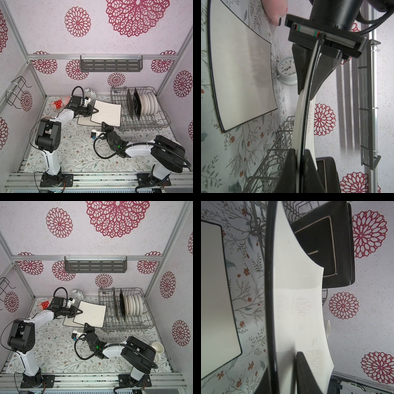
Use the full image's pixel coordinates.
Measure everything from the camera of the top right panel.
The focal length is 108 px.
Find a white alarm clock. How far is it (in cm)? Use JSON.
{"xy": [287, 70], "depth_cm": 44.0}
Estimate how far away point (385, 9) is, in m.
0.159
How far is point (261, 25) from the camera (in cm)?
37.1
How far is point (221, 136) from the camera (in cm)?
19.5
